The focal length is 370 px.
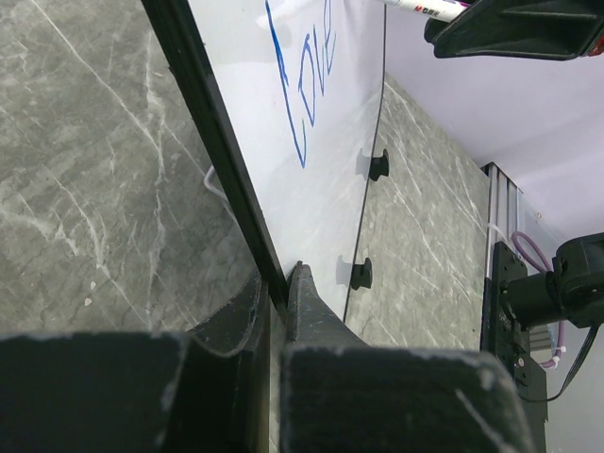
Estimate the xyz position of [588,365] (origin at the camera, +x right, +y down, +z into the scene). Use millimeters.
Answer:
(437, 208, 554)

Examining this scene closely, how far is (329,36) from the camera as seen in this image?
0.187 m

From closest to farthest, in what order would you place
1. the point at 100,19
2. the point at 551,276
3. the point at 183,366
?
the point at 183,366, the point at 100,19, the point at 551,276

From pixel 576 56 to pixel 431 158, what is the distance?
350 millimetres

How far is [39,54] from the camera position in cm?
26.7

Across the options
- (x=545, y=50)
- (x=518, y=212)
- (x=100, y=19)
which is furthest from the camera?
(x=518, y=212)

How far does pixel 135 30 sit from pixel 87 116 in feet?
0.363

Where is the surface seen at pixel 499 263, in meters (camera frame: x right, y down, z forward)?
(0.281, 0.049, 0.518)

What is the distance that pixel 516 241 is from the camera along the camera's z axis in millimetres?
586

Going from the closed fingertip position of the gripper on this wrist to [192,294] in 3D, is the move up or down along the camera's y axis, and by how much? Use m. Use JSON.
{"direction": "down", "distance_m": 0.029}

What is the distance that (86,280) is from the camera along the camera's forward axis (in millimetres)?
227

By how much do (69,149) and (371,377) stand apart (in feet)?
0.930

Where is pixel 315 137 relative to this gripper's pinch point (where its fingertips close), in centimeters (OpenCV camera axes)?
(1.3, -6.1, 2.5)

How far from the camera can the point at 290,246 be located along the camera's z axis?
14.1 cm

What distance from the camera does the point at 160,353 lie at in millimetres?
34

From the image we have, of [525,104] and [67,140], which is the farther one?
[525,104]

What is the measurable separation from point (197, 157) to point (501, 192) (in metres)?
0.548

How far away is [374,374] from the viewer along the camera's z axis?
0.033 metres

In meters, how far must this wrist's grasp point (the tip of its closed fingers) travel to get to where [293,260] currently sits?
0.007

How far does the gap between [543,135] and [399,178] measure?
1.021ft

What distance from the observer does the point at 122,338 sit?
1.40 inches

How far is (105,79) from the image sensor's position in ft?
0.949

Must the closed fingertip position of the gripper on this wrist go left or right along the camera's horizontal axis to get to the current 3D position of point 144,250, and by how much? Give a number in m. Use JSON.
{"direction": "left", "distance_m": 0.102}

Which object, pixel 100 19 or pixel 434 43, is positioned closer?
pixel 434 43

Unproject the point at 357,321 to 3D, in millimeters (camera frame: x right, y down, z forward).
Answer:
(52, 85, 338)

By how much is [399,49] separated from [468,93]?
0.132 meters
